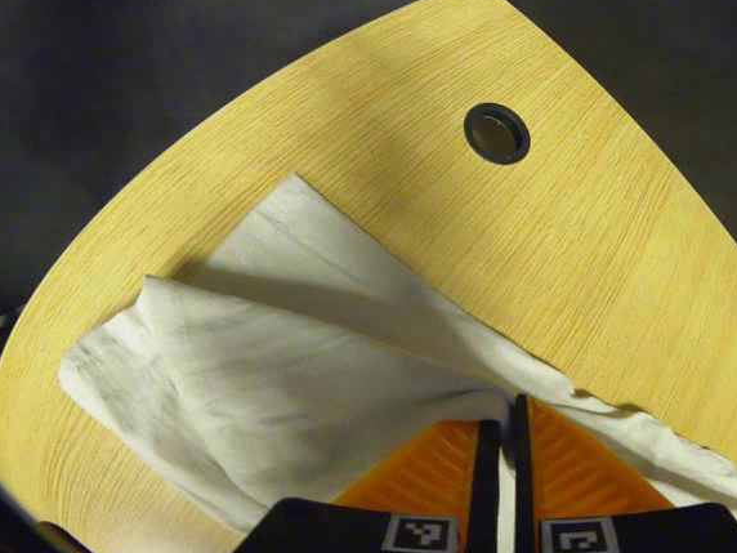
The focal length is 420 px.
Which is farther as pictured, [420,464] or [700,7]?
[700,7]

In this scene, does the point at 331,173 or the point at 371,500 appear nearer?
the point at 371,500

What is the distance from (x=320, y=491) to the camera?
22.2cm

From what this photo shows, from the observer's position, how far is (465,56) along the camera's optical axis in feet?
1.016

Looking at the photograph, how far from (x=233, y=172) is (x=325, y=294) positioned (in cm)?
11.1

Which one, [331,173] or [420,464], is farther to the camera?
[331,173]

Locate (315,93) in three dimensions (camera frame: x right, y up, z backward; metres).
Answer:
(-0.049, 0.149, -0.281)

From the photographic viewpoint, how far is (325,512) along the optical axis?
7.9 cm

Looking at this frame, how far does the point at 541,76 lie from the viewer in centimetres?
32.2

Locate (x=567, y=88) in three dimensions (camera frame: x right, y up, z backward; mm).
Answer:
(182, 208, -325)

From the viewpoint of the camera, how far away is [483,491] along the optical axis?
90mm

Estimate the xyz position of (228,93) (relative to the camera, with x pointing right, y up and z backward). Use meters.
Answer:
(-0.174, 0.216, -0.405)

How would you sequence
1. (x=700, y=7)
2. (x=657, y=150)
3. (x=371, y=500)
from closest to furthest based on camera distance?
(x=371, y=500), (x=700, y=7), (x=657, y=150)

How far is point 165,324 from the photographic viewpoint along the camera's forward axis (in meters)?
0.221

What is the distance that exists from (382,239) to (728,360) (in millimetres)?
399

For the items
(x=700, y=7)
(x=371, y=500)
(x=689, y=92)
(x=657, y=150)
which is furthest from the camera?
(x=657, y=150)

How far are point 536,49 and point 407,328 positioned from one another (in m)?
0.325

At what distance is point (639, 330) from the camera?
299mm

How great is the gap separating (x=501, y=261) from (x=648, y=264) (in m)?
0.157

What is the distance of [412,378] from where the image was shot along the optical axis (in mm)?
224

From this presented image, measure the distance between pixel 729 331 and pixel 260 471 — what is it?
0.471 m

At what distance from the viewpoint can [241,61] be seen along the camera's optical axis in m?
0.390

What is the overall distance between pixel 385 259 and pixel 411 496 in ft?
0.638
